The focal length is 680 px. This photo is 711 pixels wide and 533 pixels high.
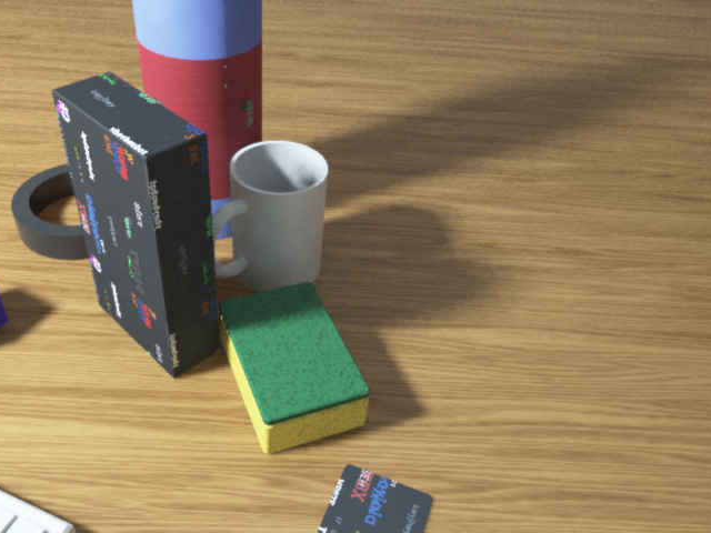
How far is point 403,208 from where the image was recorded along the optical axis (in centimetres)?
60.4

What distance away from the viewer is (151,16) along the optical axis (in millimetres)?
432

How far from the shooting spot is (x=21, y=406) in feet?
1.348

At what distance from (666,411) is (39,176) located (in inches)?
19.92

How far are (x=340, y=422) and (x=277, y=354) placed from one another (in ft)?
0.185

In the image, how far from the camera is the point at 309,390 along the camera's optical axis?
400 millimetres

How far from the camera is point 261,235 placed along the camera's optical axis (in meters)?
0.471

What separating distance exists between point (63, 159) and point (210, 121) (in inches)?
8.51

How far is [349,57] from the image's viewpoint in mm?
828

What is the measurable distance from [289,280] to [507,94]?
0.416 m

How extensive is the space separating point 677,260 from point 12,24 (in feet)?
2.590

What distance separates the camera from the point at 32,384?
1.392ft

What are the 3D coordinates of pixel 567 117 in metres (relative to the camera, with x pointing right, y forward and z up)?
(0.231, 0.758, 0.163)

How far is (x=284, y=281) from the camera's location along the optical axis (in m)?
0.500

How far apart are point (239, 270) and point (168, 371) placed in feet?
0.301

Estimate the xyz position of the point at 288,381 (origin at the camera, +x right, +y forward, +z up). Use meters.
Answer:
(-0.040, 0.403, -0.069)

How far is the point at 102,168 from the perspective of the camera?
0.368m

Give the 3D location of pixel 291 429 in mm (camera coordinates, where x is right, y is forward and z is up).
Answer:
(-38, 395, -95)
